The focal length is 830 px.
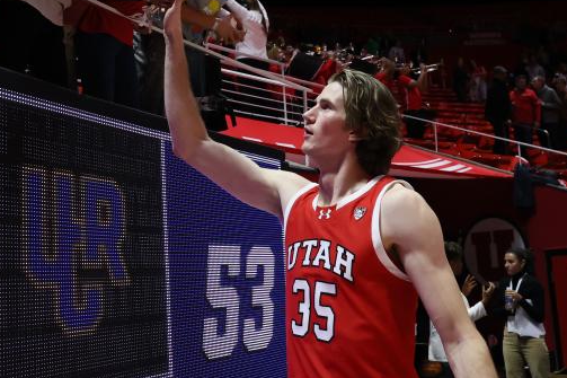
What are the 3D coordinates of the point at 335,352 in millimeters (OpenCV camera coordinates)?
(154, 495, 2588)

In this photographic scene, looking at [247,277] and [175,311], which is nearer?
[175,311]

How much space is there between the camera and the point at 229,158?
10.1 feet

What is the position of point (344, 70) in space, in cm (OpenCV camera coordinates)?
(22, -43, 301)

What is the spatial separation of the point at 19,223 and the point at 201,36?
277 cm

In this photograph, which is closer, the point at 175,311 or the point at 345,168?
the point at 345,168

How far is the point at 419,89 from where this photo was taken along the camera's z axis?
13.8m

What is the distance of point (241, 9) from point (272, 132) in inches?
140

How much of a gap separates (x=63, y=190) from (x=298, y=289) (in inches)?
39.6

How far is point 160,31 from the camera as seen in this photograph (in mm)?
4427

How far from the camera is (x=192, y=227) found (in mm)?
4108

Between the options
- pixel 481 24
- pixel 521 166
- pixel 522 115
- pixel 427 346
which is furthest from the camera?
pixel 481 24

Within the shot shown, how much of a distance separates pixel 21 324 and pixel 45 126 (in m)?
0.73

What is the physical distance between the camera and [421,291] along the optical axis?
8.12ft

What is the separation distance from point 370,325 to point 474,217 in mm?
11007

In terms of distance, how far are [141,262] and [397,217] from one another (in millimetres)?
1432

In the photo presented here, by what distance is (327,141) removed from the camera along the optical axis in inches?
112

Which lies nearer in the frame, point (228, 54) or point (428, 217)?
point (428, 217)

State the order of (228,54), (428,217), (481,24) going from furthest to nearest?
(481,24) → (228,54) → (428,217)

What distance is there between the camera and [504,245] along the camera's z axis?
13.1m

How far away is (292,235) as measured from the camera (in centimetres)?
285

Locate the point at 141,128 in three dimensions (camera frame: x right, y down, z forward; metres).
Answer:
(-0.65, -0.28, 3.76)

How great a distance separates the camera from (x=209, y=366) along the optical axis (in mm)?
4093
